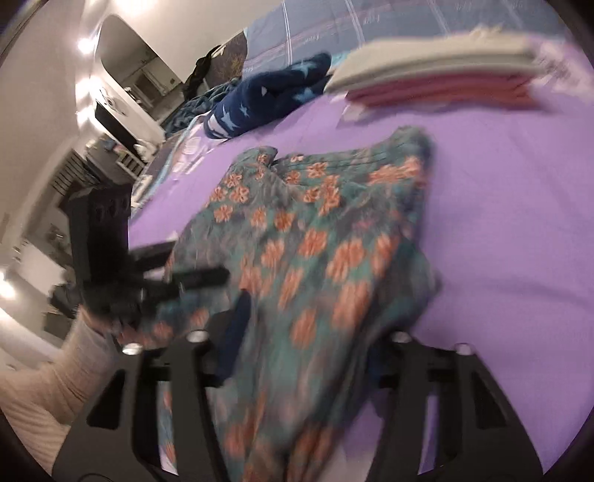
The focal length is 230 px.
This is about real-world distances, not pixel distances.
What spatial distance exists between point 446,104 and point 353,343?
203mm

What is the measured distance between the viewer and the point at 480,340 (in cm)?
6.2

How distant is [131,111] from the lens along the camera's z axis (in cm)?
219.3

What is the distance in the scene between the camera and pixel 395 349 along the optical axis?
2.77 inches

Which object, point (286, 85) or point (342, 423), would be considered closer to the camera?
point (342, 423)

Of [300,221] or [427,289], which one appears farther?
[300,221]

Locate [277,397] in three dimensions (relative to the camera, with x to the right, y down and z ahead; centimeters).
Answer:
(-0.9, 7.5, 8.6)

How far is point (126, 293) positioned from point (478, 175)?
9.76 inches

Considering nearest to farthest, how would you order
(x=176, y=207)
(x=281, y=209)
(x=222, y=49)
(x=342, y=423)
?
(x=342, y=423)
(x=281, y=209)
(x=176, y=207)
(x=222, y=49)

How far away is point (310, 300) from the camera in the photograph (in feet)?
0.34

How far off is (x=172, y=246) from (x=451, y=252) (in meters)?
0.24

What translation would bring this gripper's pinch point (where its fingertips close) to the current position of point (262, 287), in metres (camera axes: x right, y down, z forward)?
(-0.023, -0.005, 0.006)

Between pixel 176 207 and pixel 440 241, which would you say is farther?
pixel 176 207

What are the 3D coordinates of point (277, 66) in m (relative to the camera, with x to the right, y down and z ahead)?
(-0.083, -0.708, 0.769)

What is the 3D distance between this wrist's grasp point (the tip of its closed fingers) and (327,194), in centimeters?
6.7

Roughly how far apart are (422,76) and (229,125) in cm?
37.7

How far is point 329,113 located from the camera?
25.1 centimetres

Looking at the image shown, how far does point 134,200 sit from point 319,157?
1.01 m

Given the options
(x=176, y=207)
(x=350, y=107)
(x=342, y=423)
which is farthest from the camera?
(x=176, y=207)

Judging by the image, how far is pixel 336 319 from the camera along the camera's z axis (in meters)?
0.09

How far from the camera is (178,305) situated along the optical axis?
165 millimetres

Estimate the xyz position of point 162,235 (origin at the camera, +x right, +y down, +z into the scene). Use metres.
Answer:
(-0.240, 0.000, 0.358)

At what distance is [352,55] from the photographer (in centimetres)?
22.1

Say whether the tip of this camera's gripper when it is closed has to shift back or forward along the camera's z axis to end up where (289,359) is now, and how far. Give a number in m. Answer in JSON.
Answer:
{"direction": "back", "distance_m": 0.035}

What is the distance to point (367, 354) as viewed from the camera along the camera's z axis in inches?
3.14

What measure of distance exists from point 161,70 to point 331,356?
453.5 centimetres

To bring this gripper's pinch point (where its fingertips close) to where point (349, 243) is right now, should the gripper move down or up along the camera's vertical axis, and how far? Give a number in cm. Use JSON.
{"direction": "up", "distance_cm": 3.3}
